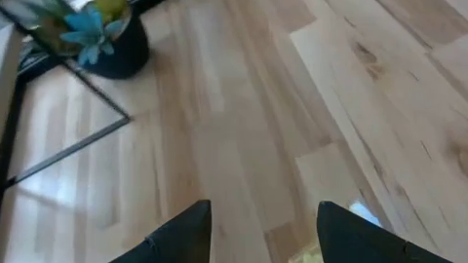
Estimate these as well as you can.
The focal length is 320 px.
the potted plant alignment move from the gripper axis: 6.8 inches to the left, 2.7 inches up.
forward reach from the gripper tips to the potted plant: 10.8 inches.
